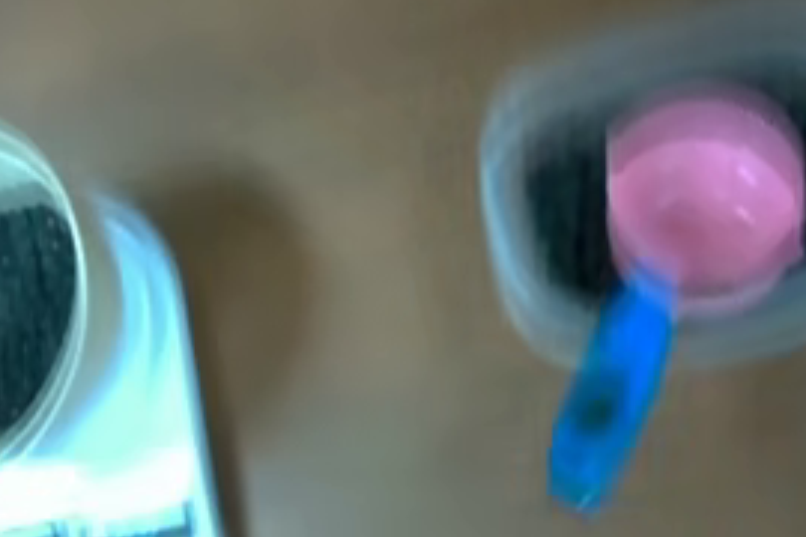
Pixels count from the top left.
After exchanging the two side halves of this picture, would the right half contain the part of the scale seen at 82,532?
yes
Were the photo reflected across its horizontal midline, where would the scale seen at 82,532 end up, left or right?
left
